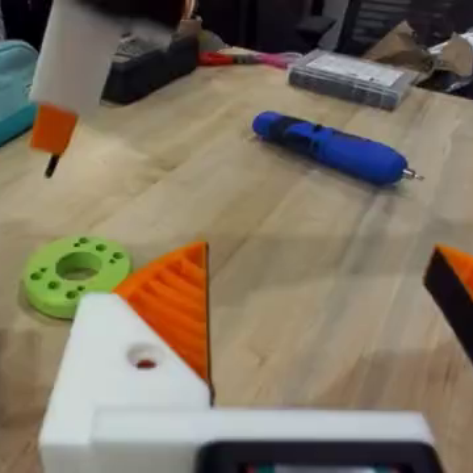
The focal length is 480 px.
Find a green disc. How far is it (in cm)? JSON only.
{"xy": [78, 267], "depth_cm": 42.1}
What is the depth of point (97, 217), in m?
0.489
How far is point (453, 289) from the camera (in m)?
0.156
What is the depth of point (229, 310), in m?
0.398
